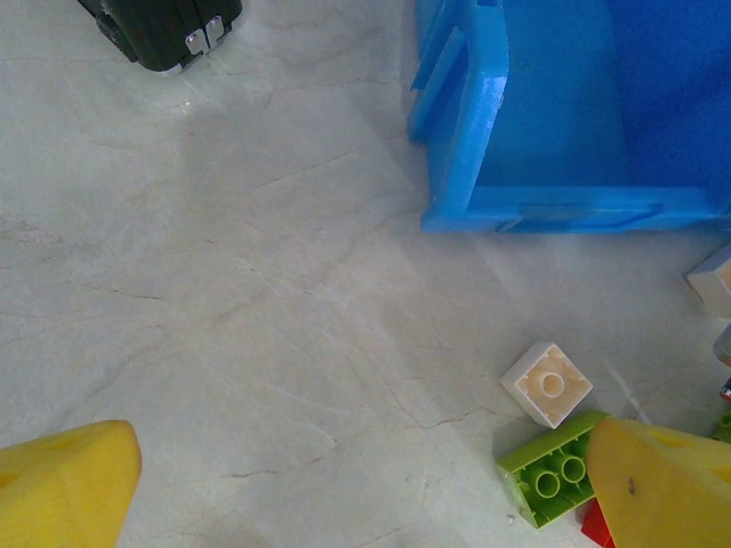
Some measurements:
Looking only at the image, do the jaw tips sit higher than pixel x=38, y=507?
yes
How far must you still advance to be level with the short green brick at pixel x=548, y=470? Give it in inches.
~3.6 inches
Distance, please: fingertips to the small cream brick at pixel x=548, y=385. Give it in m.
~0.175 metres
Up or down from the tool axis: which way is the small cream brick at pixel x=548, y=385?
down
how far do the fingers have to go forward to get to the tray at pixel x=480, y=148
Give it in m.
~0.110 metres
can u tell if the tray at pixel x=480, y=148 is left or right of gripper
right
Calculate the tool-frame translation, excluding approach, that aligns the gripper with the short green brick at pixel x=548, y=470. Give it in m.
0.097 metres to the right and 0.118 metres down
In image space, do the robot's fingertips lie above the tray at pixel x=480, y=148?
no
